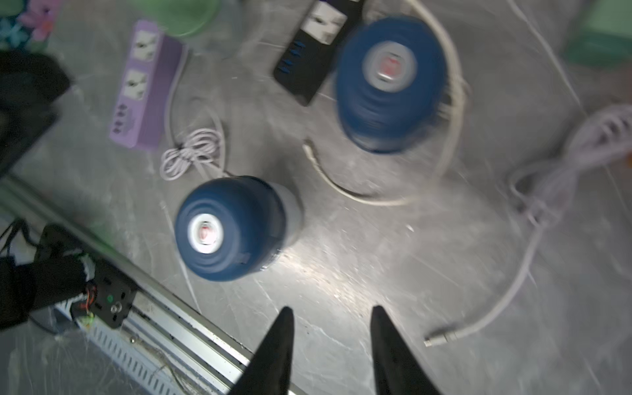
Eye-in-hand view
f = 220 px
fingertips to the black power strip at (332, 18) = 10.6 inches.
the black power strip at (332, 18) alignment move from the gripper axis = 0.2 inches right, 5.5 inches up.
